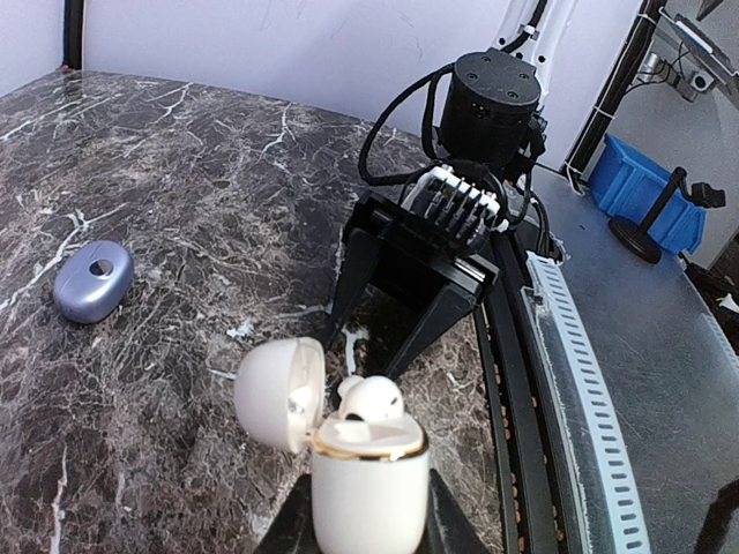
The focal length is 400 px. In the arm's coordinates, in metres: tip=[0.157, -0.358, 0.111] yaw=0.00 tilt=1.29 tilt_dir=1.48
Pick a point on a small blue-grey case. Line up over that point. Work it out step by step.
Small blue-grey case: pixel (94, 282)
Going straight down, the gripper lands at: (369, 488)
Error right in the image ≈ -0.149 m
Error up in the image ≈ 0.119 m
Image right, in the arm's axes = (cos(yaw), sin(yaw)) = (cos(0.00), sin(0.00)) = (1.000, 0.000)
Image up, in the arm's axes = (-sin(yaw), cos(yaw)) = (0.000, 1.000)
Move = error right × image right + error up × image up = -0.149 × (1.000, 0.000) + 0.119 × (0.000, 1.000) = (-0.149, 0.119) m
New position = tip + move = (0.157, -0.358) + (-0.149, 0.119) = (0.008, -0.239) m
Length of the move = √((-0.149)² + 0.119²) = 0.191 m
Lined up to begin with (within 0.02 m)? 0.191 ≥ 0.02, so no
